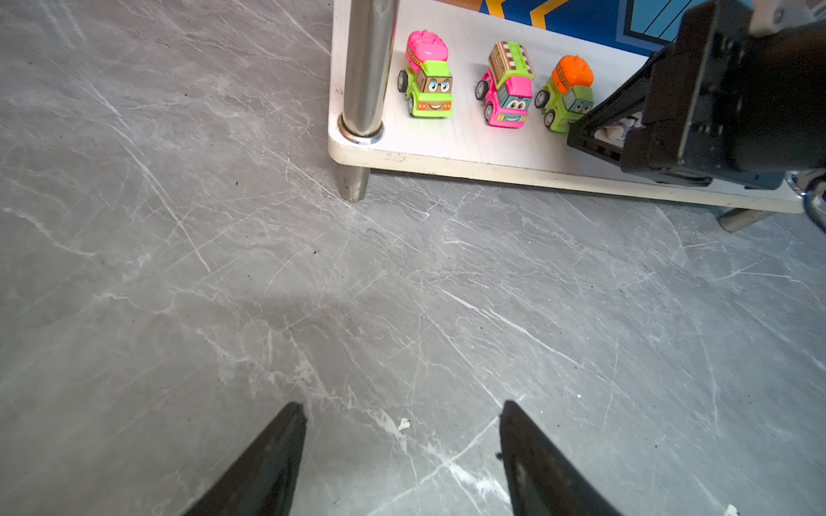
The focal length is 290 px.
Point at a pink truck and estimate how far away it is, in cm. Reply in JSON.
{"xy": [506, 84], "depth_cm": 20.5}
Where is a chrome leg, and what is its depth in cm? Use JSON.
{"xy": [357, 130], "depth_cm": 18.2}
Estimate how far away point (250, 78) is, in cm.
27.5
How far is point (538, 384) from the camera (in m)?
0.214
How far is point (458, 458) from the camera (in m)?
0.181
